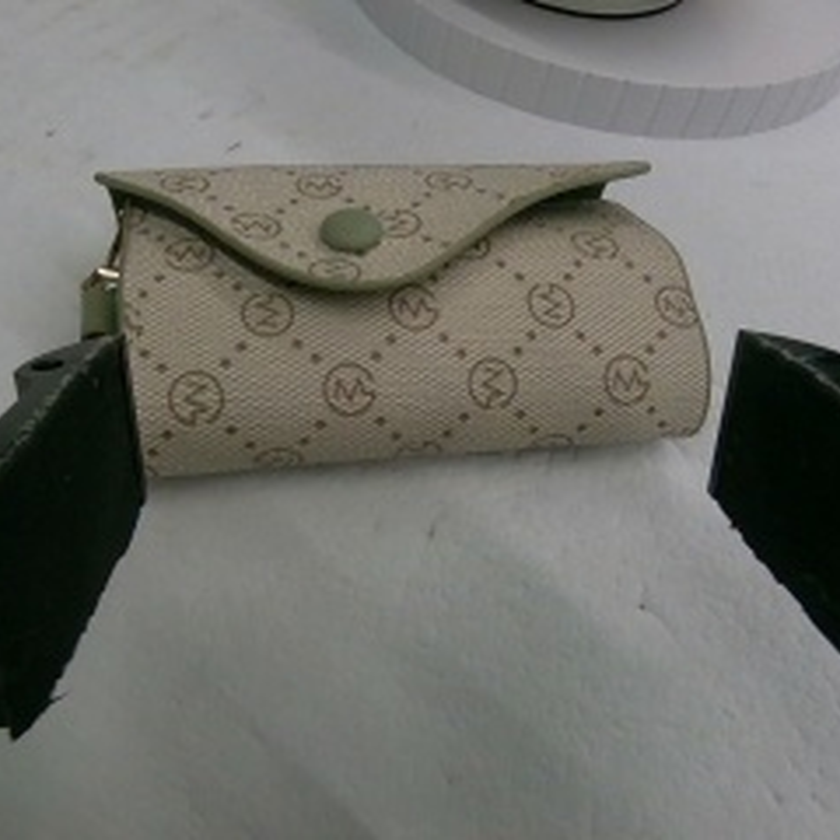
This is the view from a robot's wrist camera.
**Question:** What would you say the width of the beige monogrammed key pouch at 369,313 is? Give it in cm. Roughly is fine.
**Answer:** 5 centimeters

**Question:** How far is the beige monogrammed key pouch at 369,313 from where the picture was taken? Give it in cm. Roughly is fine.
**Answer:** 12 centimeters

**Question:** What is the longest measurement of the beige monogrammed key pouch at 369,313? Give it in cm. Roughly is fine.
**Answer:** 11 centimeters

